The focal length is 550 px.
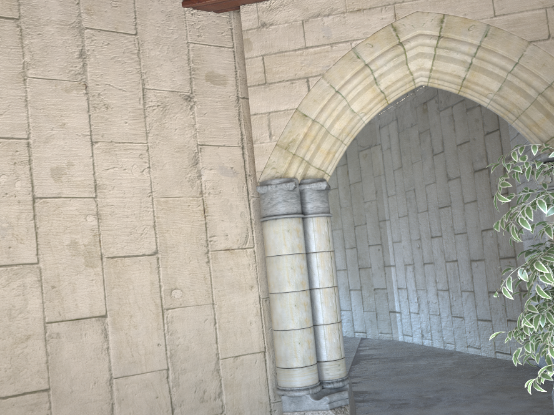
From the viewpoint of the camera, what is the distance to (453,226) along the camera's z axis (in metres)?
6.66

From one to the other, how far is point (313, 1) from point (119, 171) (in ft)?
5.33

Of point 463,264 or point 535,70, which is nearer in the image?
point 535,70

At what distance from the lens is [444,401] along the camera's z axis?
443 cm

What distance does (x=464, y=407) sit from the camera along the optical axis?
4197mm

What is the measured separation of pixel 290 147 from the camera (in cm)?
353

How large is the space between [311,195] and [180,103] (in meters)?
1.01

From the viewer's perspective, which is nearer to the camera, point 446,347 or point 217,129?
point 217,129

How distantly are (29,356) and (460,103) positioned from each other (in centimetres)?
532

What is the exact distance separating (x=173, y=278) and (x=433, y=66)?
210 cm

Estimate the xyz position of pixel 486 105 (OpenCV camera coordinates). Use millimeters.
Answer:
(1325, -647, 3548)

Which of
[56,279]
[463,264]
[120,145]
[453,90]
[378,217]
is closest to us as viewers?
[56,279]

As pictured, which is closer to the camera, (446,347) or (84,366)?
(84,366)

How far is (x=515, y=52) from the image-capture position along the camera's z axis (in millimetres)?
3323

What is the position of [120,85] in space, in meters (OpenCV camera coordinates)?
(-0.93, -0.72, 3.34)

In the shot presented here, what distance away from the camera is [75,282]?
3031mm

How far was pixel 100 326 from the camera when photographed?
3060mm

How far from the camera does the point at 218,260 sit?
349 cm

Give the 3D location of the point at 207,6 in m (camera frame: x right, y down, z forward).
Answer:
(-0.45, -1.30, 3.65)

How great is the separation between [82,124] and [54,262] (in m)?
0.80

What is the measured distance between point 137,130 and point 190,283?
0.98 meters

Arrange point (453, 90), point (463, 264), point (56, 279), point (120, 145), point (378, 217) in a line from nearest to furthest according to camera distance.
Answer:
point (56, 279), point (120, 145), point (453, 90), point (463, 264), point (378, 217)

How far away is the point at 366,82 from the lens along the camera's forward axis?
3.55 metres
